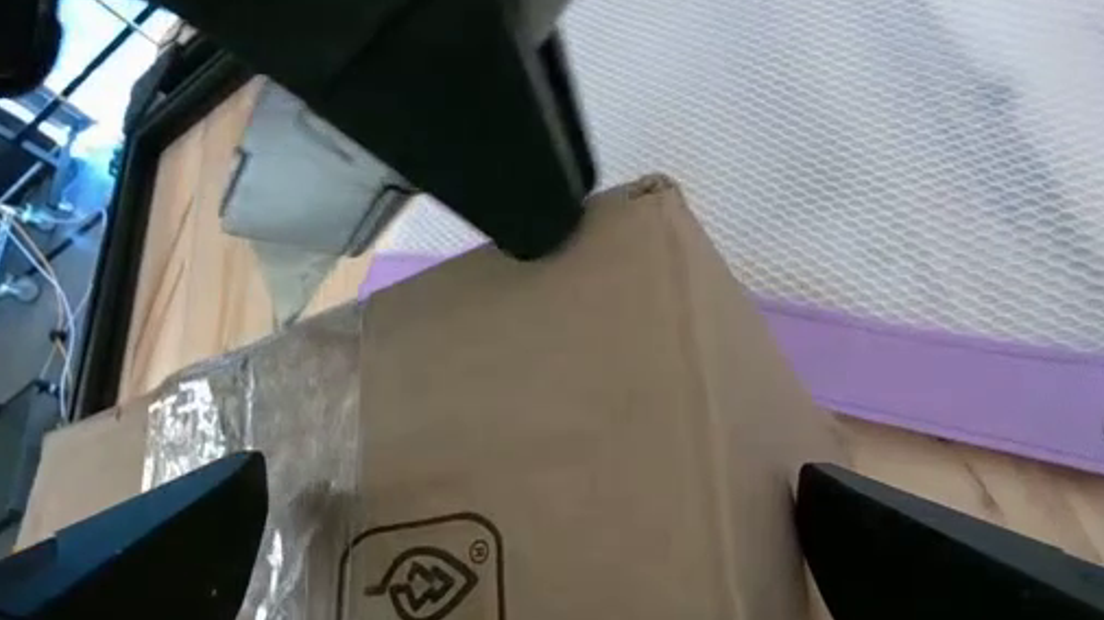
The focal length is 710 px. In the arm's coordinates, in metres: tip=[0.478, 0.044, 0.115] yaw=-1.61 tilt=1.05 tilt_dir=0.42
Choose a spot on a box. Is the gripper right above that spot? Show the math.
Box: pixel (594, 407)
Going straight down, the gripper lands at: (533, 492)
Offset right in the image ~ 0.019 m
Offset up in the image ~ 0.004 m
Image right, in the arm's axes = (cos(yaw), sin(yaw)) = (cos(-1.61), sin(-1.61)) = (-0.039, -0.999)
Image up, in the arm's axes = (-sin(yaw), cos(yaw)) = (0.999, -0.039)
Move = offset right * image right + offset up * image up = 0.019 * (-0.039, -0.999) + 0.004 * (0.999, -0.039) = (0.003, -0.019) m
Goal = tip + move = (0.478, 0.044) + (0.003, -0.019) = (0.481, 0.025) m
Distance to move = sqrt(0.003**2 + (-0.019)**2) = 0.019 m
Lined up (within 0.02 m)? 0.019 < 0.02, so yes
